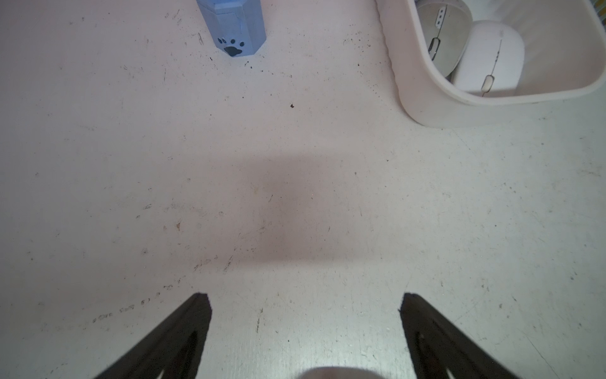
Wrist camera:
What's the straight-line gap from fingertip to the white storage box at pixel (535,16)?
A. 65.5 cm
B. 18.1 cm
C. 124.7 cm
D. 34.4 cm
D
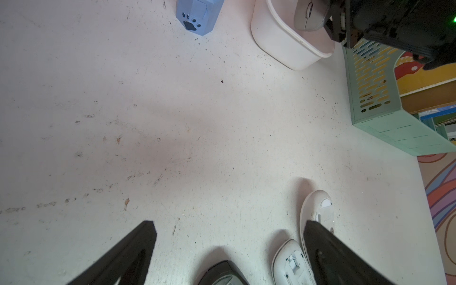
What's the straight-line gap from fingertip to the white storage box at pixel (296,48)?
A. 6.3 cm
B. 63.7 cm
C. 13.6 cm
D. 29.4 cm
D
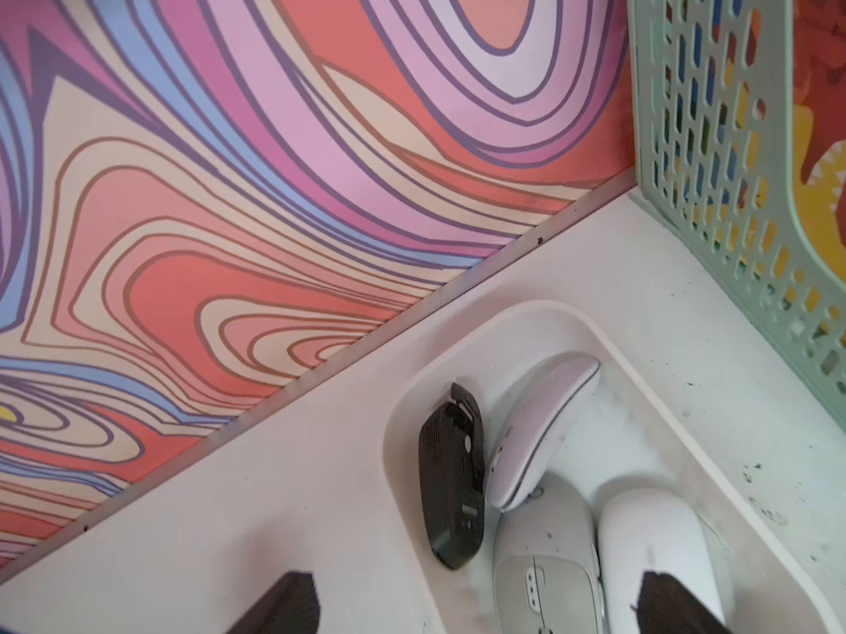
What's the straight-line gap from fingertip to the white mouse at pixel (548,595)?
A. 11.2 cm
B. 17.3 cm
B
